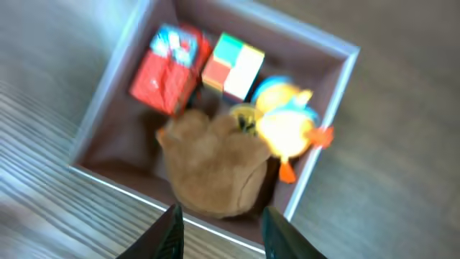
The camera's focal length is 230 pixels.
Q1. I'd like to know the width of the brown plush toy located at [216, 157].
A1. Around 10 centimetres across.

